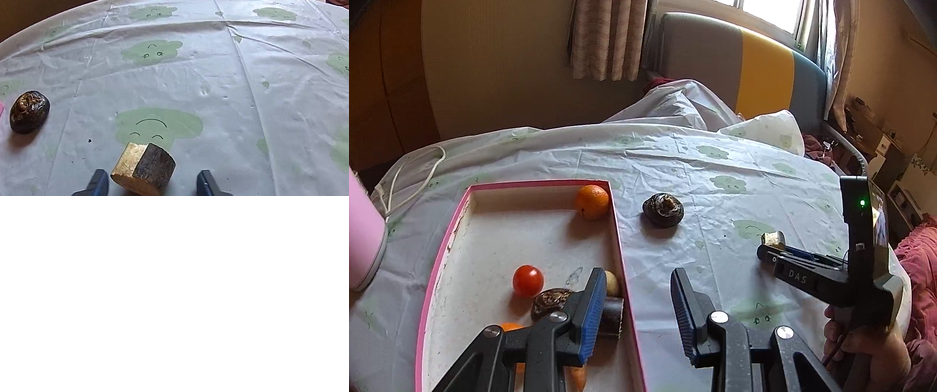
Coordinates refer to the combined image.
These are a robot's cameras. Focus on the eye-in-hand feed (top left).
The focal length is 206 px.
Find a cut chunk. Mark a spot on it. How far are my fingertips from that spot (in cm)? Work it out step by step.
Where the fingertips would meet: pixel (153, 176), depth ~ 12.9 cm
Cut chunk: pixel (143, 171), depth ~ 10.8 cm
Forward = object depth - fingertip depth = 10.8 - 12.9 = -2.1 cm
Right of the fingertips ~ -0.5 cm
Down from the fingertips ~ -0.9 cm
Distance = sqrt(forward**2 + right**2 + down**2) = sqrt((-2.1)**2 + (-0.5)**2 + (-0.9)**2) = 2.3 cm
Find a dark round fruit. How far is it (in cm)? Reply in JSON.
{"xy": [29, 111], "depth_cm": 17.0}
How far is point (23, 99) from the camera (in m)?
0.176
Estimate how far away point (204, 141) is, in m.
0.144
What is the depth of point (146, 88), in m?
0.185
